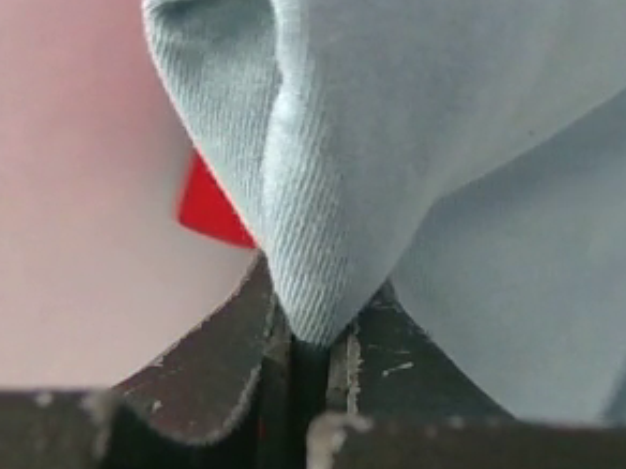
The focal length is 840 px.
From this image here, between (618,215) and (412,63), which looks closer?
(412,63)

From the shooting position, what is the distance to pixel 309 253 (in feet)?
0.33

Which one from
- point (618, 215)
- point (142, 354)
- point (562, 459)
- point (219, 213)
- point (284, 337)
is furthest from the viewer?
point (142, 354)

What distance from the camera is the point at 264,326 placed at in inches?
3.94

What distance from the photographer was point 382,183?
10.5 cm

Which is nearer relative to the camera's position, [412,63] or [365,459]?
[365,459]

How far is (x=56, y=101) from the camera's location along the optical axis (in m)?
0.41

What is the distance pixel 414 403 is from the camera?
7.8cm

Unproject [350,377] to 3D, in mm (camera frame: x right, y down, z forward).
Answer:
(4, 14, 85)

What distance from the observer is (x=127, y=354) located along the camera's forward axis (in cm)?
48.3

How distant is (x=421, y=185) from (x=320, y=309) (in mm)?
22

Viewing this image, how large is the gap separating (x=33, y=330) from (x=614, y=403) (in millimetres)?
323

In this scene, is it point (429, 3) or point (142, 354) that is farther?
point (142, 354)

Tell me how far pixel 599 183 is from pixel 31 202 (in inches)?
12.39

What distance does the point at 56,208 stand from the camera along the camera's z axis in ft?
1.41

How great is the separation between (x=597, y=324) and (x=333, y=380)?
0.12 metres

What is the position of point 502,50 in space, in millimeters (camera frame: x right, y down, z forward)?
(27, -26, 117)

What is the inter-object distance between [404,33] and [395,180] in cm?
1.9

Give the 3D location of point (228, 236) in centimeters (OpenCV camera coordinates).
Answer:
(-4.1, 0.0, 41.9)

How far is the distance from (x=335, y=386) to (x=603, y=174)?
11.1 cm

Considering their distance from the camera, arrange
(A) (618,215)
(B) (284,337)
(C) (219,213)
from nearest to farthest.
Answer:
(B) (284,337) → (A) (618,215) → (C) (219,213)

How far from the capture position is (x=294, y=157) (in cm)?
10.0

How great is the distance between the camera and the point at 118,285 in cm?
46.6
